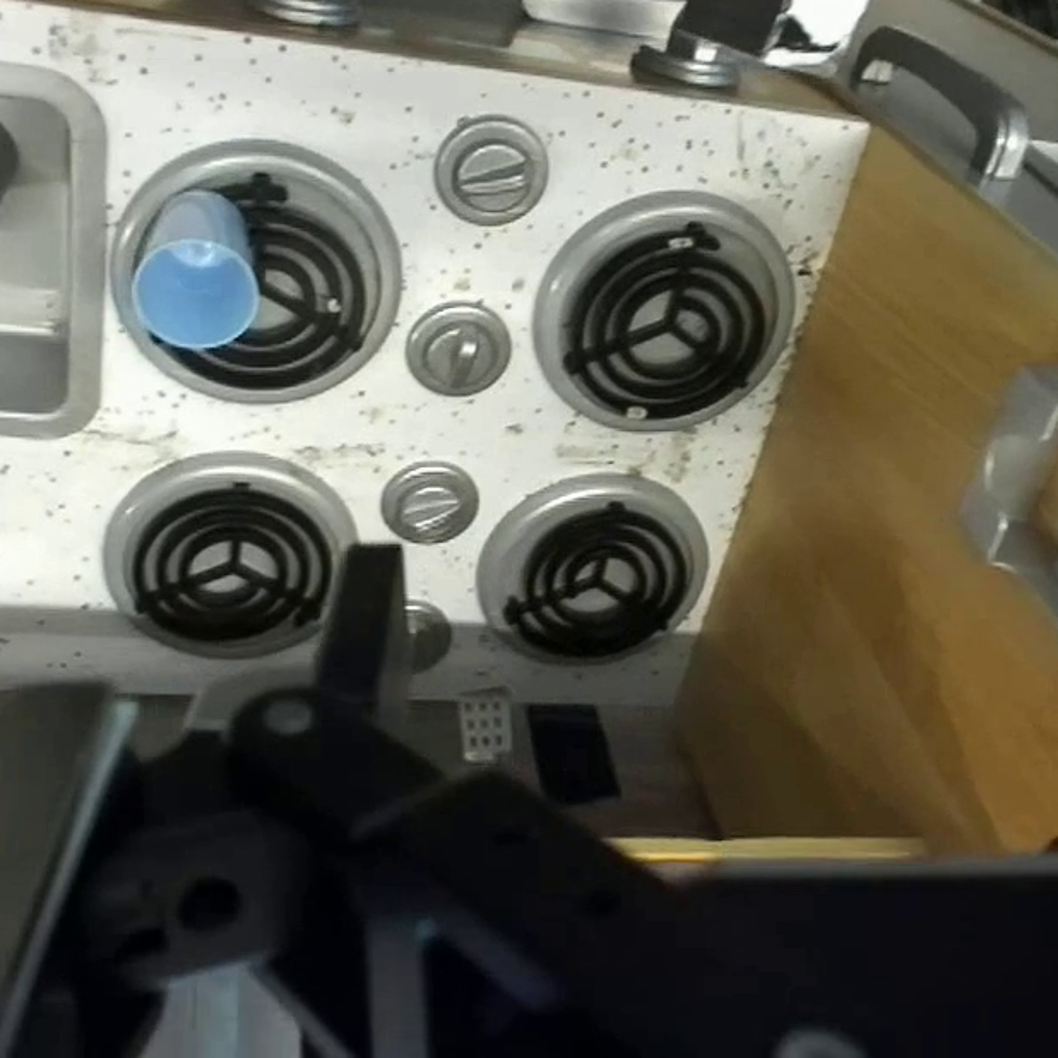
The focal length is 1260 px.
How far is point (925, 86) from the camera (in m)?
0.63
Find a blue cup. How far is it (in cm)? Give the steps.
Position in the image: (192, 285)
Edge pixels: (132, 282), (248, 260)
Size in pixels = √((248 - 132)² + (282 - 260)²) = 118 px
Real size ≈ 4.6 cm
Depth = focal length × real size / size in pixels = 1260 × 4.6 / 118 = 49.1 cm
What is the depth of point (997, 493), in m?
0.43
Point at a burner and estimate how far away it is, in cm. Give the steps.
Position in the image: (665, 290)
Edge pixels: (536, 311), (791, 311)
Size in pixels = 791 - 536 = 255 px
Real size ≈ 12.9 cm
Depth = focal length × real size / size in pixels = 1260 × 12.9 / 255 = 63.7 cm
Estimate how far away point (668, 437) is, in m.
0.66
